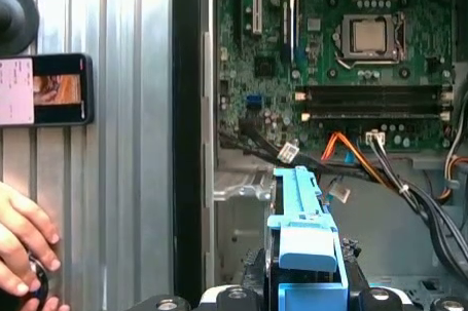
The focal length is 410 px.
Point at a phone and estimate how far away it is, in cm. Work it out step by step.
Location: (41, 89)
Opposite edges: (19, 56), (21, 126)
Apparent size = sqrt((21 - 19)**2 + (126 - 56)**2) = 70 px
Real size ~ 7.7 cm
Distance from the camera = focal length * real size / apparent size = 410 * 7.7 / 70 = 45.1 cm
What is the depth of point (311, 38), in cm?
42.8
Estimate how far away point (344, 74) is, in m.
0.43
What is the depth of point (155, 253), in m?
0.45
